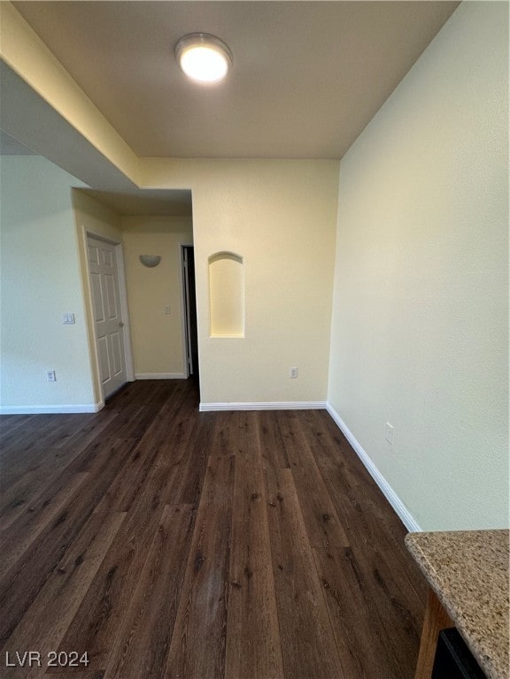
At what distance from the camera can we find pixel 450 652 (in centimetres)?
55

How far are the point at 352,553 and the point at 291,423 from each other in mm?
1420

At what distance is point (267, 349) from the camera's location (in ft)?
9.81

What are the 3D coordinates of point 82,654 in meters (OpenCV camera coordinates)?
(-0.68, 1.25, 1.04)

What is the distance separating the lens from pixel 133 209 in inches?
135

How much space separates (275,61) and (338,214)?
4.80ft

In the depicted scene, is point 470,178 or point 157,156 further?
point 157,156

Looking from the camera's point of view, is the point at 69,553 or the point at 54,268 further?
the point at 54,268

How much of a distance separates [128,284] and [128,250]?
48cm

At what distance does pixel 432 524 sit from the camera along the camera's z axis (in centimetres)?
139

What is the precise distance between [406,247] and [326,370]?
1.75m

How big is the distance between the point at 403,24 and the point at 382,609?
8.99 ft

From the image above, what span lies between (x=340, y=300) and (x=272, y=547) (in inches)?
83.8

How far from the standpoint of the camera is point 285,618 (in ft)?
3.78

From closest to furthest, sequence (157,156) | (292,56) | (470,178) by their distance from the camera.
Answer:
1. (470,178)
2. (292,56)
3. (157,156)

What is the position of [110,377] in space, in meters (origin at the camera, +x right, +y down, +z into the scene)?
(-1.96, 0.51, 3.56)

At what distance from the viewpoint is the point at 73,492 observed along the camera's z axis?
6.14 feet

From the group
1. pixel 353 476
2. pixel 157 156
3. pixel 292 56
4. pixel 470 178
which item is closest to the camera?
pixel 470 178

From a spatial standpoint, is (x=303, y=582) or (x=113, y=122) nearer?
(x=303, y=582)

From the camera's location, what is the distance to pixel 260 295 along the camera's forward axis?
2.87 meters

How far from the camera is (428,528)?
1.43 metres

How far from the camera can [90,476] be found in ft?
6.65

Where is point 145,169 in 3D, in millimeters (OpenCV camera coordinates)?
(-1084, -1689, 2611)
